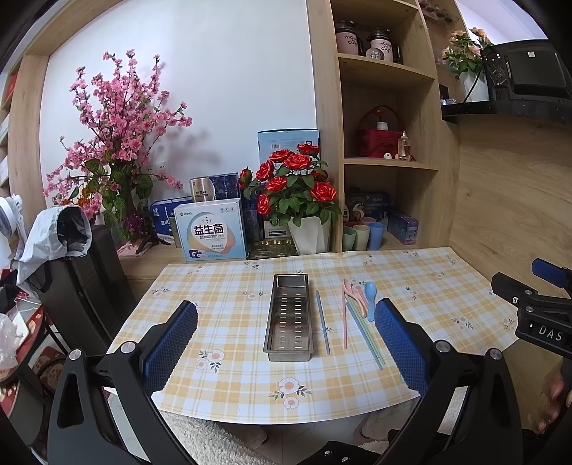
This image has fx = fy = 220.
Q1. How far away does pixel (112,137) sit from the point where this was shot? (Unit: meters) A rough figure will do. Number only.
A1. 0.68

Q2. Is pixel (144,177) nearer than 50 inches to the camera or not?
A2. yes

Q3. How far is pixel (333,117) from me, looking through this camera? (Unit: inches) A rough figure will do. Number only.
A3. 26

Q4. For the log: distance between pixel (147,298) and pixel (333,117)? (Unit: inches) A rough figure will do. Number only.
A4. 34

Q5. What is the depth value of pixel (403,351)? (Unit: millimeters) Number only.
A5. 77

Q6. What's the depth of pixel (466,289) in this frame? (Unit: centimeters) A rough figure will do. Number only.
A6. 52

